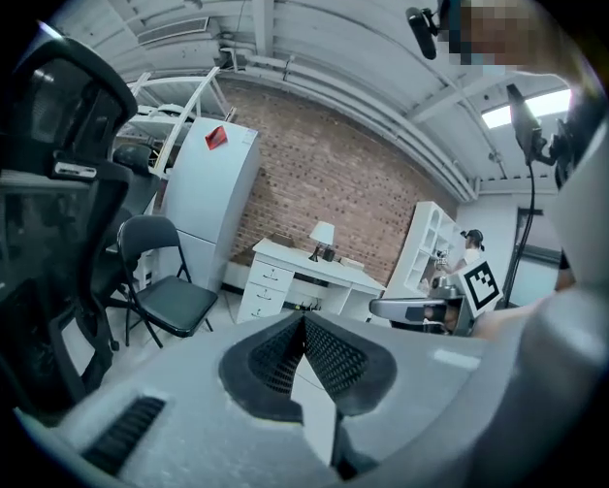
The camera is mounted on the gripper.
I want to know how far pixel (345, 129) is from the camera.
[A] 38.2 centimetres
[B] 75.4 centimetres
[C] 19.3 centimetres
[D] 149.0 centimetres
D
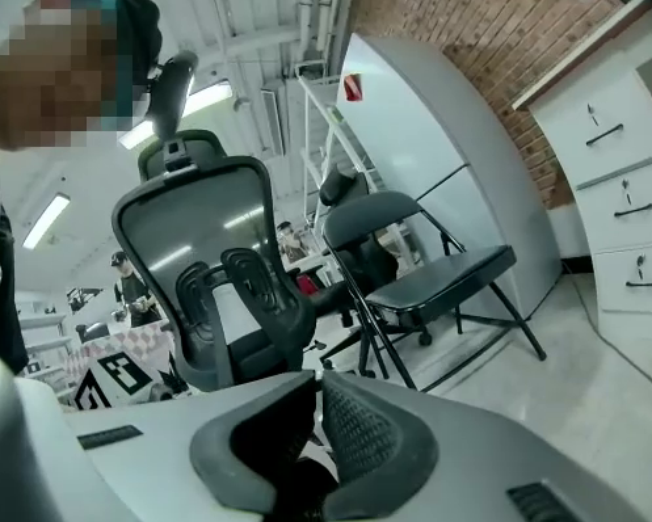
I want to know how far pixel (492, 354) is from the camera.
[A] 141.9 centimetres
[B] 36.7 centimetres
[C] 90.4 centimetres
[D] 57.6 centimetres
D
